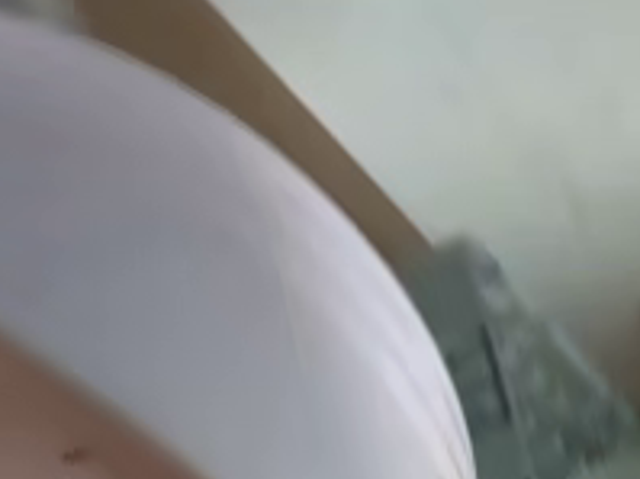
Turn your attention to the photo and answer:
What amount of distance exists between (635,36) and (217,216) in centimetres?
73.3

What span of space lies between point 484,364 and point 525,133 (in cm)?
29.5

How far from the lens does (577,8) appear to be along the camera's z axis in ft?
2.408

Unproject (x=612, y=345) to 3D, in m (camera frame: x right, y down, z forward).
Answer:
(0.323, 0.117, 1.117)

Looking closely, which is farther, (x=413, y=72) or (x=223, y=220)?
(x=413, y=72)

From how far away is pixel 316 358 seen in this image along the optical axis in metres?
0.081

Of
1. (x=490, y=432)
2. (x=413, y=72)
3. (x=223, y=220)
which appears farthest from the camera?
(x=413, y=72)

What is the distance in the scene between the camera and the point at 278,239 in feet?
0.286

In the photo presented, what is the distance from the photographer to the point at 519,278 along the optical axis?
3.263 ft

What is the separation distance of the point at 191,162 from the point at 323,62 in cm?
67.5

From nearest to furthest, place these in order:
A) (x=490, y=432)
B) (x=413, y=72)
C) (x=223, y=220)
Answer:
(x=223, y=220), (x=490, y=432), (x=413, y=72)

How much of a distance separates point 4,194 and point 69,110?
13 millimetres

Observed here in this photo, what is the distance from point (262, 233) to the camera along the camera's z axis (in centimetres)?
8.7

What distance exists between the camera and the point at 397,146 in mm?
832

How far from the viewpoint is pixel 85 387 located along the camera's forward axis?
67 millimetres

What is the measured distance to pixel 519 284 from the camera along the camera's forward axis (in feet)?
3.295

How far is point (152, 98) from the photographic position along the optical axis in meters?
0.093

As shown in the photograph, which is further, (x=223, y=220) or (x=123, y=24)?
(x=123, y=24)

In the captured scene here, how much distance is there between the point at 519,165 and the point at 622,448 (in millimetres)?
292

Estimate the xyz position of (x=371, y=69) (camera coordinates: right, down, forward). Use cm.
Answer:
(4.0, -12.4, 76.3)

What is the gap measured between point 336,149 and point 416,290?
0.205 m

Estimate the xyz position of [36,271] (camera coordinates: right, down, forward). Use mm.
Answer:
(-18, 2, 72)

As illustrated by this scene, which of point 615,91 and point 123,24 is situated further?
point 615,91
